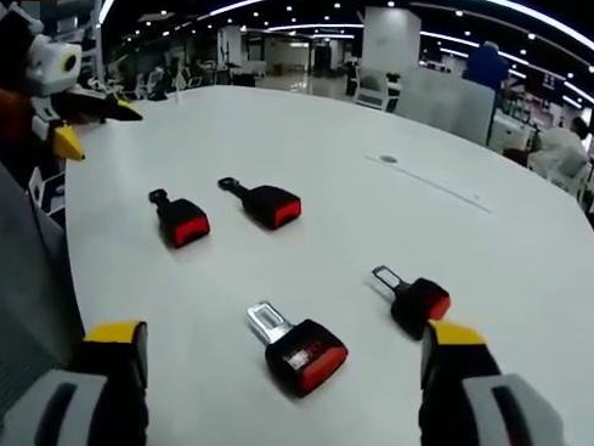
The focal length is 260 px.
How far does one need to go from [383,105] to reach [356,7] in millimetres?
4086

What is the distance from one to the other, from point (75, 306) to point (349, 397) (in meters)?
0.279

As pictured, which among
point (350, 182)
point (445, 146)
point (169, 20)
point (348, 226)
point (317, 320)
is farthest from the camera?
point (169, 20)

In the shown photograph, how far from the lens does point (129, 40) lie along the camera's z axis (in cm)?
386.7

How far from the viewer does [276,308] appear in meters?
0.221

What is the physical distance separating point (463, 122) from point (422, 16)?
18.499 feet

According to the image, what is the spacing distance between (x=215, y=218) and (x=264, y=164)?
18.5 cm

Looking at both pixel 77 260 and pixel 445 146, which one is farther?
pixel 445 146

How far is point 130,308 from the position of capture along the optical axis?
0.647 ft

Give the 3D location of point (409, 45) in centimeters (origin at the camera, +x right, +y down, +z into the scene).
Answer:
(250.4, -367.8, 407.2)

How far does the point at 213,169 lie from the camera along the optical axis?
0.444 metres

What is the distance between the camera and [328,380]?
167 mm

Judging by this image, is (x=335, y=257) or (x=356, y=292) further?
(x=335, y=257)

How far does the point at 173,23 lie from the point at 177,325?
6977 millimetres

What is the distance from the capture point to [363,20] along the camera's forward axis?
4192mm

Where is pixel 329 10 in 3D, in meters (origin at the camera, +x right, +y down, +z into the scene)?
(0.959, -5.184, 4.654)

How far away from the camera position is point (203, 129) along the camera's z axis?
0.667 meters

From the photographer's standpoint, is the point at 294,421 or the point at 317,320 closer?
the point at 294,421

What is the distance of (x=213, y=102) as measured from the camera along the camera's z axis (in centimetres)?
103.0

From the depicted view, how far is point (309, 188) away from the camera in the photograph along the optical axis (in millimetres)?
401

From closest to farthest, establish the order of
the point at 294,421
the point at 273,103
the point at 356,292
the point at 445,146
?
the point at 294,421, the point at 356,292, the point at 445,146, the point at 273,103

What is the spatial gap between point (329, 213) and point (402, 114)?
3.157 ft

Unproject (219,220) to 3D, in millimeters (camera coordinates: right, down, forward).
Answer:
(-100, -3, 320)
